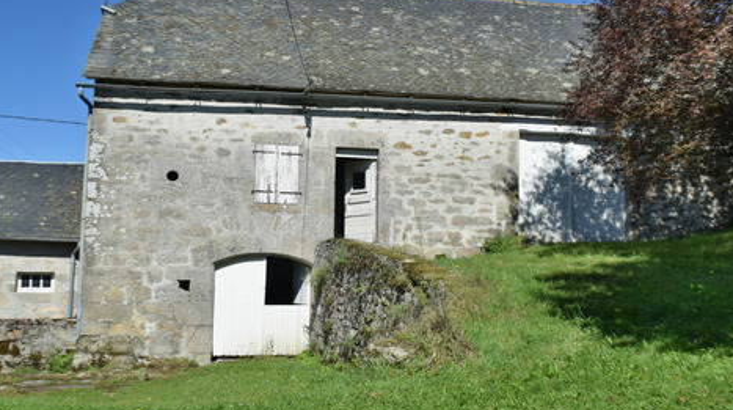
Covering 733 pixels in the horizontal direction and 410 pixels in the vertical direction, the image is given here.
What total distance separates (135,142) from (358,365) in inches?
260

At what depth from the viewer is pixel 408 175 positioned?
13.5 metres

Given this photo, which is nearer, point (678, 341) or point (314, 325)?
point (678, 341)

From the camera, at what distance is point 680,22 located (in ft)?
31.1

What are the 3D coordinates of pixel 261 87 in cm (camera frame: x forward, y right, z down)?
(1272, -190, -213)

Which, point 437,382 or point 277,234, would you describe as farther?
point 277,234

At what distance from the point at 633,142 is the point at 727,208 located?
16.2 ft

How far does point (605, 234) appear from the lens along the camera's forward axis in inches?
555

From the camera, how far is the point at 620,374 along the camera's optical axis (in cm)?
567

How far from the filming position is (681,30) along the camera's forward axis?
951cm

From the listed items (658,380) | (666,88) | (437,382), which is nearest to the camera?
(658,380)

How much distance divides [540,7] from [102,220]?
37.9 feet

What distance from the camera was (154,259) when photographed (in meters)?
12.4

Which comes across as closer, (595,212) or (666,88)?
(666,88)

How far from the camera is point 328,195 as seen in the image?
13.1 m

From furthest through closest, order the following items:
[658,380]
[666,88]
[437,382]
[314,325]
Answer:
[314,325], [666,88], [437,382], [658,380]

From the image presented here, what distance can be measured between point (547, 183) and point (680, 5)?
201 inches

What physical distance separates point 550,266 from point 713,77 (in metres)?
3.46

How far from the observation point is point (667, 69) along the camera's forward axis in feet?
34.7

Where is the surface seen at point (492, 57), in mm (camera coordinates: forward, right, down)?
(14830, 2666, -3130)

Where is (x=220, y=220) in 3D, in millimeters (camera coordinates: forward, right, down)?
(12642, -2627, 282)

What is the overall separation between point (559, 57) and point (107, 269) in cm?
1022

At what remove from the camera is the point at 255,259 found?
1283 cm
